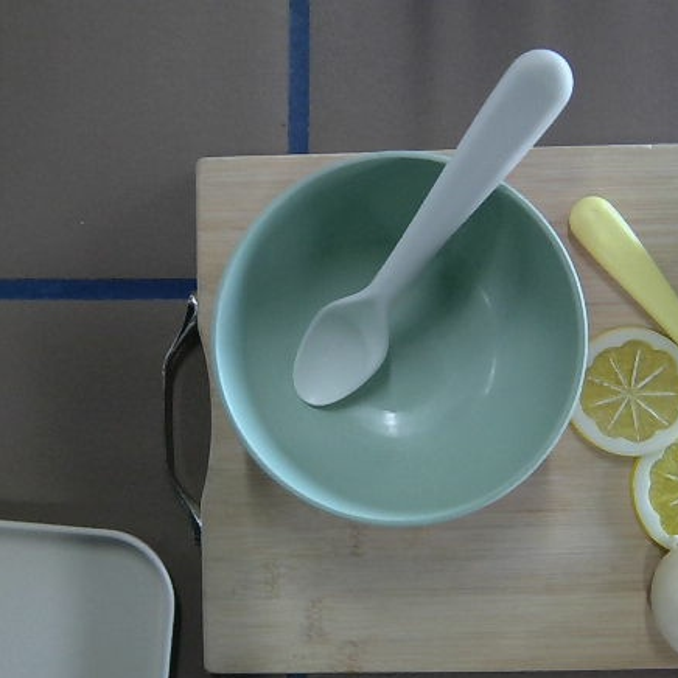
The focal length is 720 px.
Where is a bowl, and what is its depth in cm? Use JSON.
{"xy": [471, 422], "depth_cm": 29.2}
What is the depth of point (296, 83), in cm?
35.1
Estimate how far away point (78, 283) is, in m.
0.35
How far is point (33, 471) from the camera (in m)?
0.35
